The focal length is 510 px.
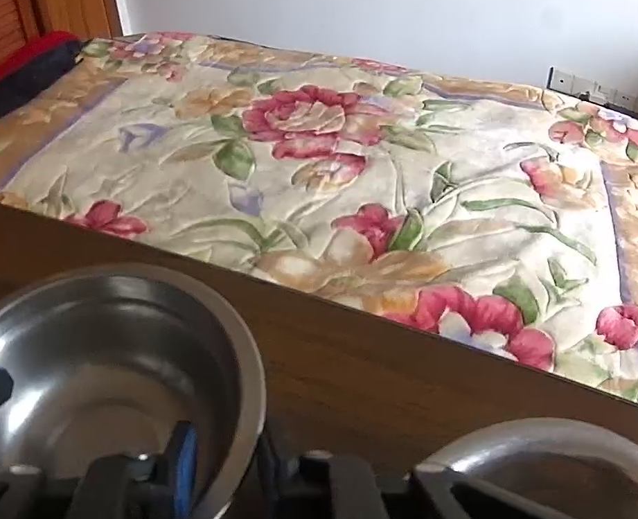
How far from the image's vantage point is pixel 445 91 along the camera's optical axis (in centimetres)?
102.2

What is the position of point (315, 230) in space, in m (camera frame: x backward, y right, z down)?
(-0.696, -0.004, -0.039)

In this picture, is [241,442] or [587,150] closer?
[241,442]

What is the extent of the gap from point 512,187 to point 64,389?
0.75 m

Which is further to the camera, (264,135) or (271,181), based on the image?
(264,135)

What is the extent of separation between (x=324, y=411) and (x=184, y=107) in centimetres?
86.5

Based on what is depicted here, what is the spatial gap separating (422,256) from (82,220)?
48.4 centimetres

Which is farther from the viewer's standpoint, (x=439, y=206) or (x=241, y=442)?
(x=439, y=206)

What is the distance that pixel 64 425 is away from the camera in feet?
0.51

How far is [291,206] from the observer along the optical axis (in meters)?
0.73

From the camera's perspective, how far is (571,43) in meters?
1.50

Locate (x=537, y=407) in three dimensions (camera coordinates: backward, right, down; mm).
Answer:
(-198, 95, 59)

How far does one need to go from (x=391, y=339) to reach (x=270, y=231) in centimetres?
48.4

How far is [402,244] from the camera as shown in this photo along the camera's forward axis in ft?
2.22

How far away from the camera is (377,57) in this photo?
1.81 m

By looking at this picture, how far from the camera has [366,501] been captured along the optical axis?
0.07 metres

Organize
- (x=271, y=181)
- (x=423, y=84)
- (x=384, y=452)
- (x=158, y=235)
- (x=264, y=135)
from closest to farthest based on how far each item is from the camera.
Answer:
1. (x=384, y=452)
2. (x=158, y=235)
3. (x=271, y=181)
4. (x=264, y=135)
5. (x=423, y=84)

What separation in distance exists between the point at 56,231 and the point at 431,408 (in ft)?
0.75

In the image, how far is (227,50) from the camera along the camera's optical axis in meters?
1.16

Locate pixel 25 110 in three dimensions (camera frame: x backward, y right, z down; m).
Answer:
(-0.866, -0.562, -0.312)

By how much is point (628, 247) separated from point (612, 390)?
27.7 cm

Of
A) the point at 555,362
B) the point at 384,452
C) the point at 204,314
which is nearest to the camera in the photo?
the point at 204,314

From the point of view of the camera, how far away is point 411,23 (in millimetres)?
1679
